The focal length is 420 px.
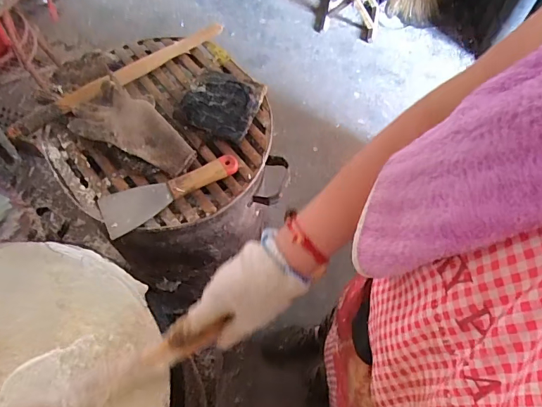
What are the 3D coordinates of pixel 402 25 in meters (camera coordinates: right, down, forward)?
(0.690, -0.929, 2.192)

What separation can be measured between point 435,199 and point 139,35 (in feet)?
7.584

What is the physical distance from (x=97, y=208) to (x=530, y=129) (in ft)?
1.994

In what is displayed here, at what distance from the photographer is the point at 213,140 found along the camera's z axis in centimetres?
72.0

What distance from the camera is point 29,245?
50.9 cm

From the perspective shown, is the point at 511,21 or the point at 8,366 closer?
the point at 8,366

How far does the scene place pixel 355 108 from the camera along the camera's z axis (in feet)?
6.053

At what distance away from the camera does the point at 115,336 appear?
0.470 meters

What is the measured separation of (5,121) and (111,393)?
160.6 cm

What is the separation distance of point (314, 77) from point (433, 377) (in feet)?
5.817

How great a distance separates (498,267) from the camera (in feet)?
0.708

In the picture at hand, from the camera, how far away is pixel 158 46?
829 mm

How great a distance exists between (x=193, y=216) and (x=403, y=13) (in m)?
2.020

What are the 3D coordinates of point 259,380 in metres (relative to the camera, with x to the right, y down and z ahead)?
(-0.035, 0.527, 1.249)

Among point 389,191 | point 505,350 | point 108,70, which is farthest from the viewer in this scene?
point 108,70

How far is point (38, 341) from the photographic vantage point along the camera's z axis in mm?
461

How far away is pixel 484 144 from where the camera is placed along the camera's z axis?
8.17 inches

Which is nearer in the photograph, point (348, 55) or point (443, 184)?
point (443, 184)

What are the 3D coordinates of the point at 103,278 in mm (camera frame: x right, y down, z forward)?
(-202, 90, 504)

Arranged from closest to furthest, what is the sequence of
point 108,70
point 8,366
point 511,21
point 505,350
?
1. point 505,350
2. point 8,366
3. point 108,70
4. point 511,21

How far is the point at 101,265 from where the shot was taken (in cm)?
51.3

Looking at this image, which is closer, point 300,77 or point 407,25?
point 300,77

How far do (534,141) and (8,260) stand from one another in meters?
0.546
